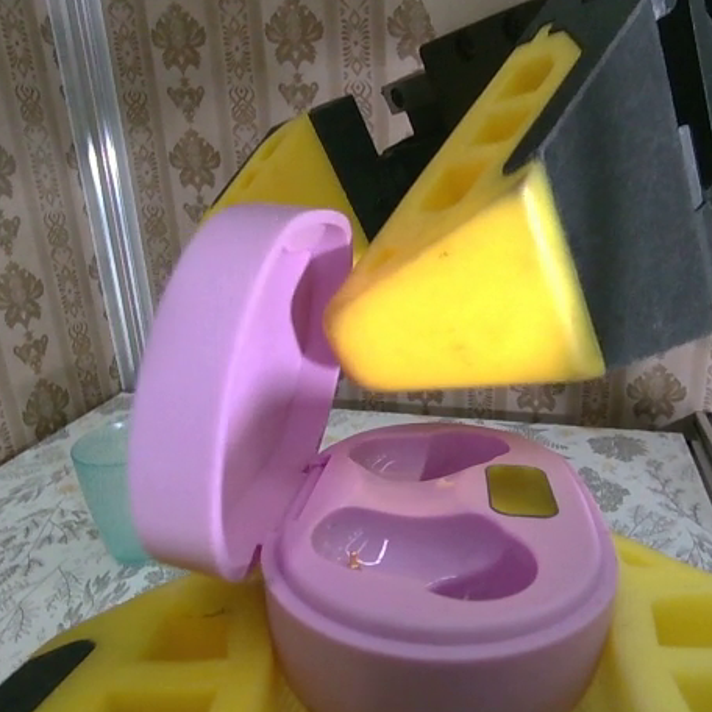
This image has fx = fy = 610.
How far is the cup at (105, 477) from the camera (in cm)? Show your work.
Real span ≈ 10.5 cm
Endpoints: (98, 427), (117, 560)
Span in the image = √((117 − 98)² + (560 − 427)²) = 134 px
Depth = focal length × real span / span in the image = 610 × 10.5 / 134 = 47.8 cm
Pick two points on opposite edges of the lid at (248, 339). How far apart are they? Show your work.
Real span ≈ 4.3 cm
Endpoints: (188, 568), (284, 204)
Span in the image = √((284 − 188)² + (568 − 204)²) = 376 px
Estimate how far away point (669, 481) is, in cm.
58.3
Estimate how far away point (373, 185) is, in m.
0.18
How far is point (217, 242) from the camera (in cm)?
6.8
